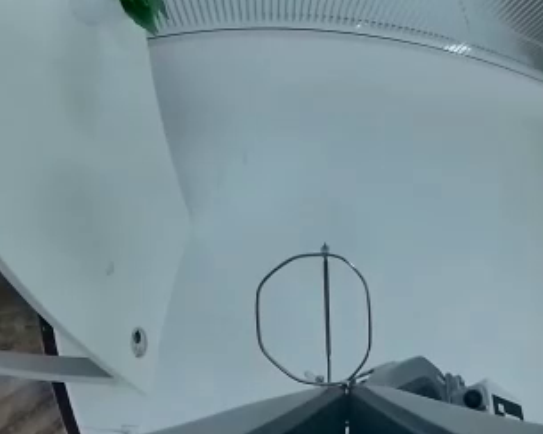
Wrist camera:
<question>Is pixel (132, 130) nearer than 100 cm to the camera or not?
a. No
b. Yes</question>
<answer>b</answer>
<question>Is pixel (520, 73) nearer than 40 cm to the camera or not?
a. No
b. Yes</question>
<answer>a</answer>
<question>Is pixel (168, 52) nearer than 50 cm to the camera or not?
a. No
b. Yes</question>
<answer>a</answer>
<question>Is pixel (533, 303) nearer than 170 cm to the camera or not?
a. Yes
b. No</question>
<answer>a</answer>
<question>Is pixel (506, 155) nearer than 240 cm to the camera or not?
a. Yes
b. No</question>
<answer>a</answer>
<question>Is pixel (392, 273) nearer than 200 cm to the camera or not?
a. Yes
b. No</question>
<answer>a</answer>
